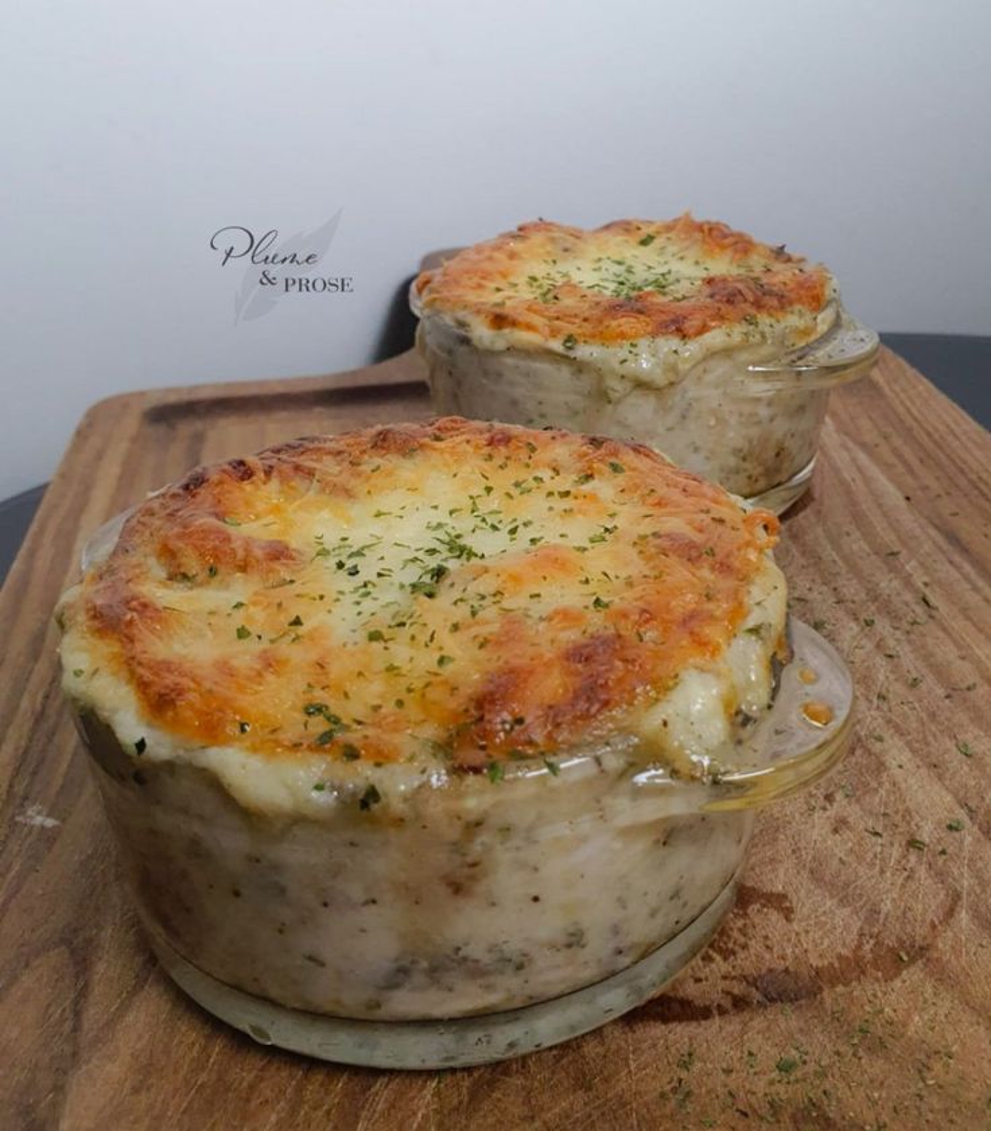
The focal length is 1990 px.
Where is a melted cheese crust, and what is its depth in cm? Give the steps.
Location: (431, 601)
Opposite edges: (65, 617), (781, 590)
Size in pixels = sqrt((781 - 65)^2 + (617 - 590)^2) = 717 px
Real size ≈ 11.0 cm
Depth = focal length * real size / size in pixels = 1990 * 11.0 / 717 = 30.5 cm
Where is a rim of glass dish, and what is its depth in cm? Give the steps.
Location: (754, 756)
Opposite edges: (81, 562), (840, 756)
Size in pixels = sqrt((840 - 81)^2 + (756 - 562)^2) = 783 px
Real size ≈ 11.6 cm
Depth = focal length * real size / size in pixels = 1990 * 11.6 / 783 = 29.5 cm
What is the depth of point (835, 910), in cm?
33.4
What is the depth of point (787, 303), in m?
0.449
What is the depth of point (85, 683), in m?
0.295
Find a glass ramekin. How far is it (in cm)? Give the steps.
Location: (458, 883)
Opposite edges: (151, 932), (846, 749)
Size in pixels = sqrt((846 - 151)^2 + (932 - 749)^2) = 719 px
Real size ≈ 10.5 cm
Depth = focal length * real size / size in pixels = 1990 * 10.5 / 719 = 29.1 cm
